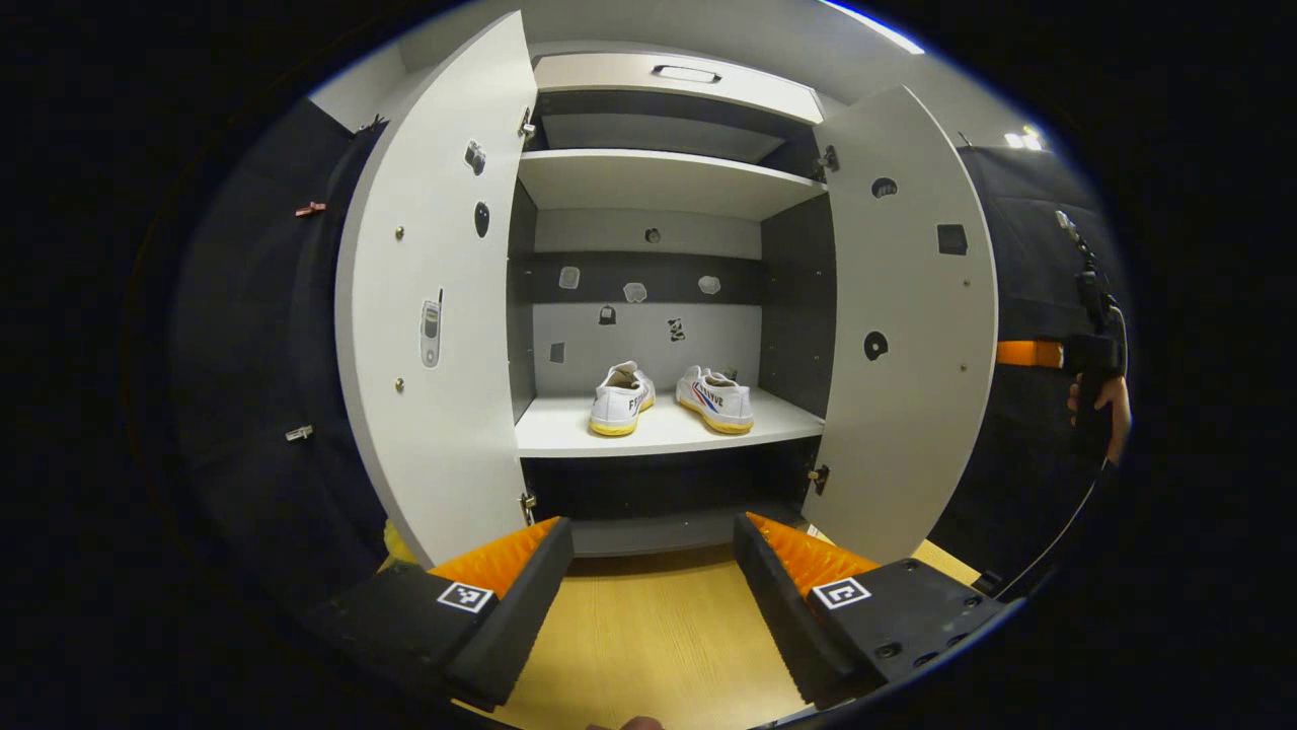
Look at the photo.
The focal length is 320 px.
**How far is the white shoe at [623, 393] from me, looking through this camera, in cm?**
about 44.2 centimetres

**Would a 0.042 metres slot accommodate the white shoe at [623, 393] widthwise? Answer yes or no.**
no

